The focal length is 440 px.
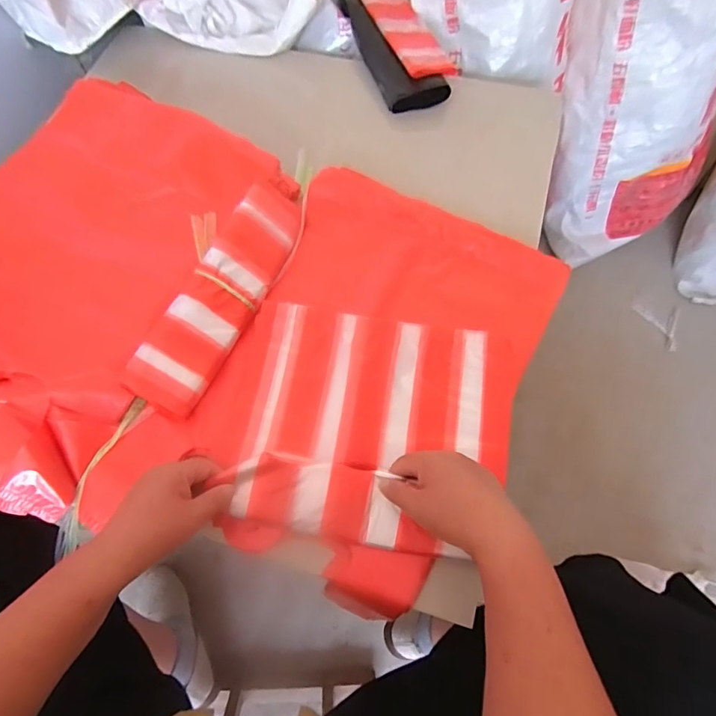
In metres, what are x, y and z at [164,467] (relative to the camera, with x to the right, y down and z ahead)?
(-0.180, 0.103, 0.386)

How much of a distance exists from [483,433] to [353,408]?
0.474ft

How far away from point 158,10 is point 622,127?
825 millimetres

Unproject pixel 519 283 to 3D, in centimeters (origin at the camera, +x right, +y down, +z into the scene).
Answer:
(18.9, -8.5, 54.2)

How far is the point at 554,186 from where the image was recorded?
98.5 cm

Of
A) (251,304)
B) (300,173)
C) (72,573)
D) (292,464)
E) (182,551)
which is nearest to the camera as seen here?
(72,573)

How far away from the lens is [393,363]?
0.510 m

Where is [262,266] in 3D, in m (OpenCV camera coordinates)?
(-0.122, -0.111, 0.550)

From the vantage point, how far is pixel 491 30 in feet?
2.458

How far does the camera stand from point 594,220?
0.997 m

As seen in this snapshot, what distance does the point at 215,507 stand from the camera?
40.6cm

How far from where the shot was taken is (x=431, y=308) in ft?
1.755

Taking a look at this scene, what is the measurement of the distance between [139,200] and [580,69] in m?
0.786

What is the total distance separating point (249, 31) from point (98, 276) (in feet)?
1.735

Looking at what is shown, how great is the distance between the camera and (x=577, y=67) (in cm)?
84.8

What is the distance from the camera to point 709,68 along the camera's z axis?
0.768 metres

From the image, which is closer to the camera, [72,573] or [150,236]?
[72,573]

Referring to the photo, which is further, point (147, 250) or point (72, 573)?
point (147, 250)

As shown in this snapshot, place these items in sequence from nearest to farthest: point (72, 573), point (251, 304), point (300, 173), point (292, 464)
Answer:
point (72, 573) < point (292, 464) < point (251, 304) < point (300, 173)

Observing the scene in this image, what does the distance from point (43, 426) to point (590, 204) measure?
1.049 meters

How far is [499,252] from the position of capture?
21.98 inches

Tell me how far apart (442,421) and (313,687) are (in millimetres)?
560

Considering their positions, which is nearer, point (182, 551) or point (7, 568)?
point (7, 568)
